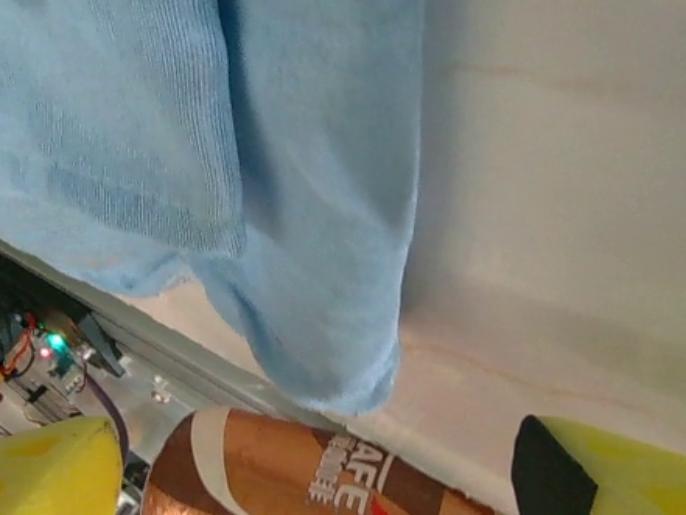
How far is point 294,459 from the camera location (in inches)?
7.37

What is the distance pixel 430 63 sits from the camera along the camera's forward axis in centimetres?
7.2

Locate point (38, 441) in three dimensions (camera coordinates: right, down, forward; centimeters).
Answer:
(-4.1, 2.5, 8.1)

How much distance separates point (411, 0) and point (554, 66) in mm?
16

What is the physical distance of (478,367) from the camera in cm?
12.0

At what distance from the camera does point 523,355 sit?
108mm

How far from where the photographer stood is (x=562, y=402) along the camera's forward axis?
0.367ft

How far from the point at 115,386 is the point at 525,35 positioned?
1.240 ft

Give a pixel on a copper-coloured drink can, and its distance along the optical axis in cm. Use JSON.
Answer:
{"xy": [330, 509], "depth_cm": 17.6}

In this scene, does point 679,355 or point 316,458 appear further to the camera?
point 316,458

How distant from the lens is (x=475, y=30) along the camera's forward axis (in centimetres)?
6.4

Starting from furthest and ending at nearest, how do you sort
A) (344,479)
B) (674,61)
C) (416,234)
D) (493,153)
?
(344,479) → (416,234) → (493,153) → (674,61)

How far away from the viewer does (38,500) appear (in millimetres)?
68

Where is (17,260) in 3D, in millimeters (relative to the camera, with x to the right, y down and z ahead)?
(-185, 2, 337)

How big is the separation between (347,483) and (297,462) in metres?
0.016

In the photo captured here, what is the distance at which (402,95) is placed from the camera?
0.071 meters

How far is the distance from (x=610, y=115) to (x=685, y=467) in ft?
0.148

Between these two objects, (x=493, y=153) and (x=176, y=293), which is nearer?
(x=493, y=153)
